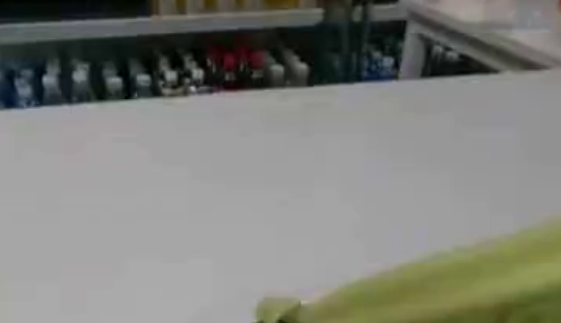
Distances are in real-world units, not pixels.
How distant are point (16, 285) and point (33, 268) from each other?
1.8cm

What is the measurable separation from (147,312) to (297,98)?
0.369 m

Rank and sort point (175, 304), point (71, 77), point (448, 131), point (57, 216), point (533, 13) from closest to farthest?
point (175, 304) → point (57, 216) → point (448, 131) → point (533, 13) → point (71, 77)

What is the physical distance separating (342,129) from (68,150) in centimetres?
27.6

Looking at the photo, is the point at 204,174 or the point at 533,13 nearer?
the point at 204,174

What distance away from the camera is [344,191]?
44.6cm

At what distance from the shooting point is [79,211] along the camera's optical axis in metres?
0.393

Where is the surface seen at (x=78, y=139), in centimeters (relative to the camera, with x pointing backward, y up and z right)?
(-50.0, 2.2, -20.0)

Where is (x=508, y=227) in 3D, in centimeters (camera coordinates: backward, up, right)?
(-41.0, -5.1, 17.3)

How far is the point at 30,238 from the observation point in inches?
14.14

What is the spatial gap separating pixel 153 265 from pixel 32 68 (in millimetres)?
1163

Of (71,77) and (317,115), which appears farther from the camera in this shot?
(71,77)

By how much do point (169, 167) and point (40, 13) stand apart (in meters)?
0.873

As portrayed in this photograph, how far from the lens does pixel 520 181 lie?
47.6 centimetres

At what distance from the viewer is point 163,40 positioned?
145.4cm

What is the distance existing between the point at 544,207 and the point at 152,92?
1.052 m

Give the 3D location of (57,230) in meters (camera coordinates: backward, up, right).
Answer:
(-0.369, -0.051, -0.165)

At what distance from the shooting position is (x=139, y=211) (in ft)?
1.309

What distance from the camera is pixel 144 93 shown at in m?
1.293

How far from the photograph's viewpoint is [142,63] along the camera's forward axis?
1387mm

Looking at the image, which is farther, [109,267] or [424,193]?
[424,193]

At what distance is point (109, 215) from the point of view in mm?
392

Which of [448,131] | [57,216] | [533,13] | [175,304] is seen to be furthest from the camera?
[533,13]
